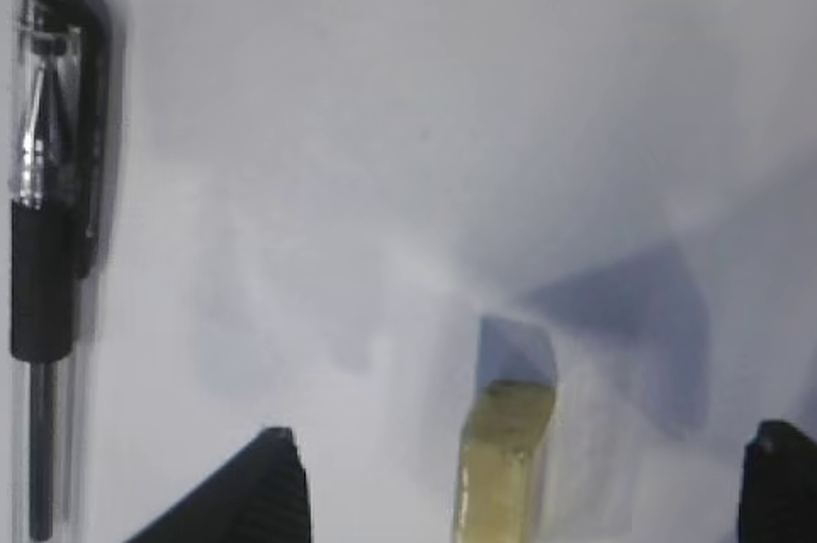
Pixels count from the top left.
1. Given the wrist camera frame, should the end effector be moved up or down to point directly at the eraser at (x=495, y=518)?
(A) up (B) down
(B) down
